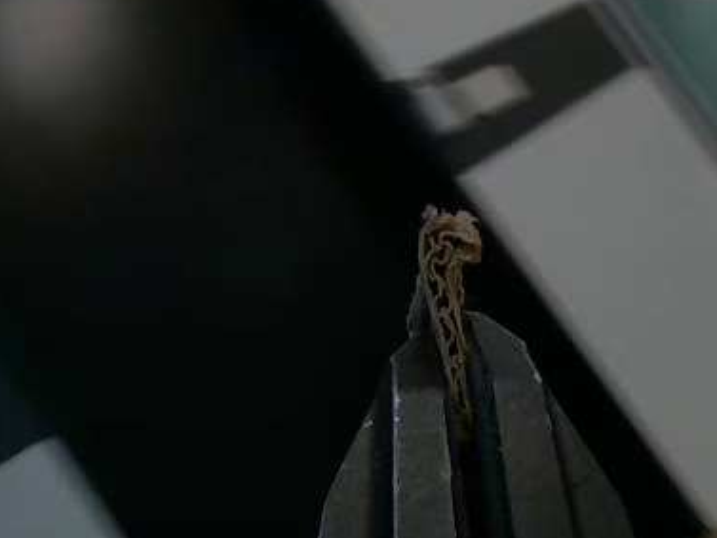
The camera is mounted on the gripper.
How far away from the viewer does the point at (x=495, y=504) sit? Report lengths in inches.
2.9 inches.

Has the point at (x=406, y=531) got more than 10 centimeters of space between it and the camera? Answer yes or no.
No.

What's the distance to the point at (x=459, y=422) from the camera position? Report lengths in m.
0.085 meters.

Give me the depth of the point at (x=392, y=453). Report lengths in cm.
7.9 centimeters.

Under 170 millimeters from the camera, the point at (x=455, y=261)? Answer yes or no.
Yes.

